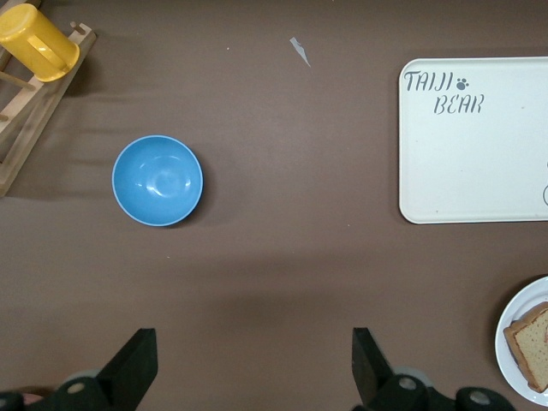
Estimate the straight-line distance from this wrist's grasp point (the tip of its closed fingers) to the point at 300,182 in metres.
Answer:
0.395

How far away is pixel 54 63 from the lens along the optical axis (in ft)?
1.448

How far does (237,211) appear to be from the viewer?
543 mm

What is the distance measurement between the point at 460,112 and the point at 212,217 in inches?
17.30

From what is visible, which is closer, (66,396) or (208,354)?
(66,396)

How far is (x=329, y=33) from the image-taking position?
528 millimetres

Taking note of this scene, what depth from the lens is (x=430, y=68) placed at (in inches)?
20.93

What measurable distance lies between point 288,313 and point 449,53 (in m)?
0.502

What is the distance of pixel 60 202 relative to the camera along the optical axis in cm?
53.8

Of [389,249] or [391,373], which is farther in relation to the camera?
[389,249]

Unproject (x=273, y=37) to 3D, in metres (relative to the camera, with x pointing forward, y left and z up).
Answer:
(0.527, 0.005, 0.276)

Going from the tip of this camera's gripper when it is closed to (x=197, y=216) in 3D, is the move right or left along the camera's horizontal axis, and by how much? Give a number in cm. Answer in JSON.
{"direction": "left", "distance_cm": 11.9}

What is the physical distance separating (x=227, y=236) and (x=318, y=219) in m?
0.153

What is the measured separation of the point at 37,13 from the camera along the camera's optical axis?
416 millimetres

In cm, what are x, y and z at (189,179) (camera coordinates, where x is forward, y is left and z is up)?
(52.4, 13.8, 4.8)

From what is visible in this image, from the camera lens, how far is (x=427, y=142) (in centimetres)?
54.0

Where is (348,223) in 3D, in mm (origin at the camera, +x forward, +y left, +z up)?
(547, -119, -22)

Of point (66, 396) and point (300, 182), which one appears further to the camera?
point (300, 182)

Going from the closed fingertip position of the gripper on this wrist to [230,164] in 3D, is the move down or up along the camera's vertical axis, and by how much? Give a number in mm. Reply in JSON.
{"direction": "up", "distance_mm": 135}

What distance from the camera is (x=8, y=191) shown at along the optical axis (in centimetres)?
53.5

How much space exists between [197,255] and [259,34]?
0.370m

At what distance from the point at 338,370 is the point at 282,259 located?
213mm

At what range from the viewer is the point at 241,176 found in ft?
1.770

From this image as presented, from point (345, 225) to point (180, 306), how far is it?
30.6cm

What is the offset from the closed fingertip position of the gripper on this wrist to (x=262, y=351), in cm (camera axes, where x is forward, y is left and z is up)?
(39.3, 1.4, -17.7)
